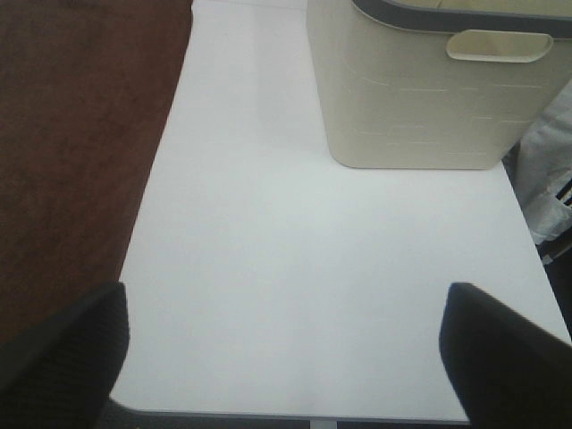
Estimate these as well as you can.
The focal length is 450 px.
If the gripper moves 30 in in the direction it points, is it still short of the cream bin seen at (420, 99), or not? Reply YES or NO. NO
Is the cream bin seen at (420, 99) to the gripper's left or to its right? My answer: right.
